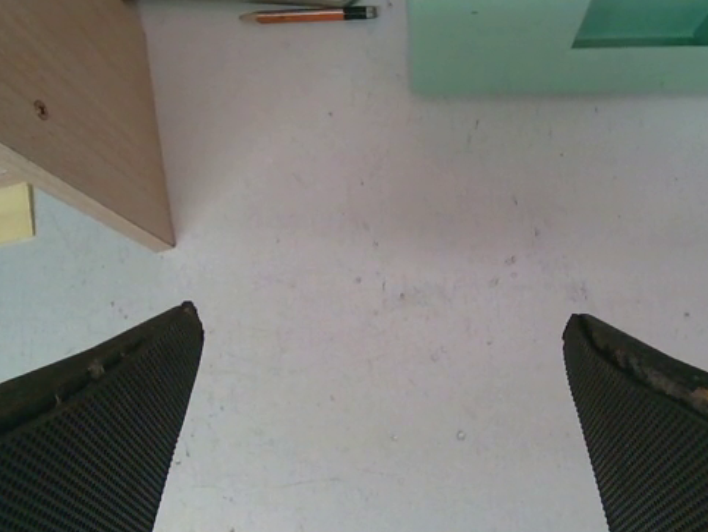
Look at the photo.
<question>Camera-to-mint plastic organiser at x=566, y=46 range in millimeters?</question>
<answer>282 millimeters</answer>
<question>How far away from the viewer does the surface at x=320, y=456 sit in millimeters?</question>
<answer>302 millimeters</answer>
<question>Give me the depth of the surface at x=491, y=494. In millimeters, please.</question>
<answer>288 millimeters</answer>
<question>Distance, the surface at x=509, y=279 to the mint plastic organiser at x=566, y=46 in millimeters?</question>
<answer>123 millimeters</answer>
<question>Is the surface at x=509, y=304 more distant from the camera than 140 millimeters? Answer yes or no.</question>
<answer>yes</answer>
<question>What depth does the camera see the surface at x=417, y=94 at in millimeters?</question>
<answer>340 millimeters</answer>
